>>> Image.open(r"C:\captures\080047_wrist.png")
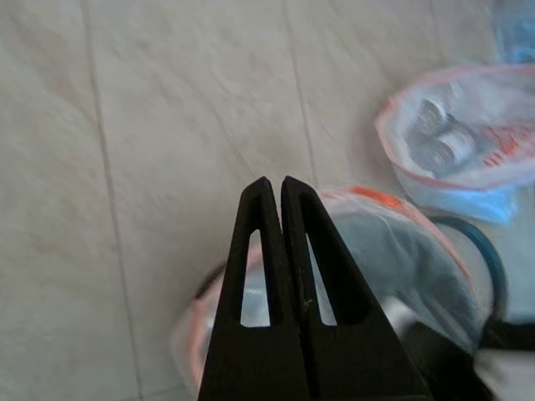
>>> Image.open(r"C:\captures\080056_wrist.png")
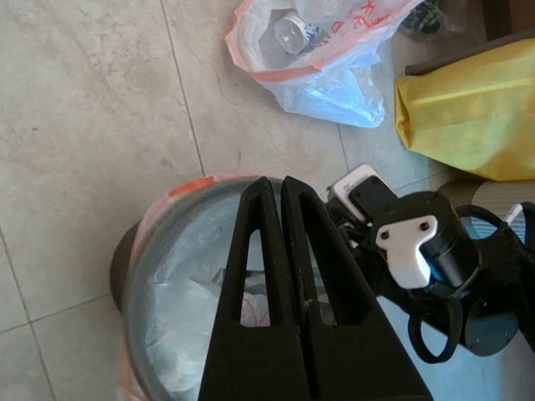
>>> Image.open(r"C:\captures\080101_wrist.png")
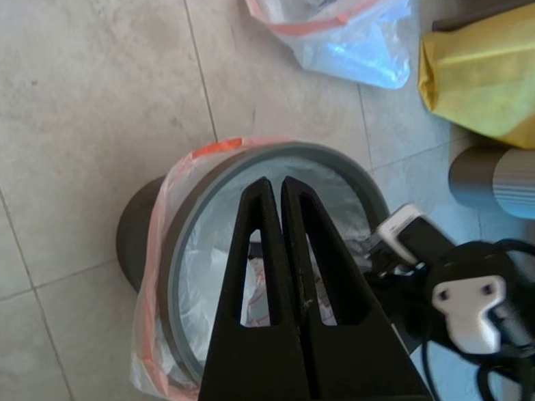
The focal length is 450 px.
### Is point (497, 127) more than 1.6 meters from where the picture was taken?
No

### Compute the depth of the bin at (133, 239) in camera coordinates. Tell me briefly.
0.567 meters or so.

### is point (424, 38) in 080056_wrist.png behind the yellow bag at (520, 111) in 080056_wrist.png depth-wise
Yes

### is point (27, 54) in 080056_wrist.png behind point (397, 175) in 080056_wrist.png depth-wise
No

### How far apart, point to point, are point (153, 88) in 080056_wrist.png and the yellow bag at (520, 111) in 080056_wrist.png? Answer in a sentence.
The distance is about 0.624 meters.

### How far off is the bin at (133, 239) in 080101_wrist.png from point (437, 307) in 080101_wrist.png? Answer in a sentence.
I'd say 0.417 meters.

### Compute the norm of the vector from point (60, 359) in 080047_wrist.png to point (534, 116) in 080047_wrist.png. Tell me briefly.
Roughly 0.718 meters in a straight line.

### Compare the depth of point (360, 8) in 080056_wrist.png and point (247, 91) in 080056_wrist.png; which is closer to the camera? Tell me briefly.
Closer: point (360, 8) in 080056_wrist.png

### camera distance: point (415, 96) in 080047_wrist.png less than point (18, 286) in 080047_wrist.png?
No

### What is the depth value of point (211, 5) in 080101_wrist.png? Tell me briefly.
Roughly 0.668 meters.

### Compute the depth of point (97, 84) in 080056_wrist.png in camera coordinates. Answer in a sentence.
It's about 0.642 meters away.

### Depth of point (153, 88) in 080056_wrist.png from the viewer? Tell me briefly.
Maybe 0.685 meters.

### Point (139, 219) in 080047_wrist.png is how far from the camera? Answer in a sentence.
It's 0.594 meters away.

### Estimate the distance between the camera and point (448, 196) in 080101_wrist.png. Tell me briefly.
Looks like 0.960 meters.

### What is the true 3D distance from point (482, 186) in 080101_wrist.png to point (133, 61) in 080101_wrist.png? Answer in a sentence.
My estimate is 0.691 meters.

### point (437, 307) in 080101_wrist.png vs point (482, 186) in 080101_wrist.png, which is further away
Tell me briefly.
Point (482, 186) in 080101_wrist.png, by depth.

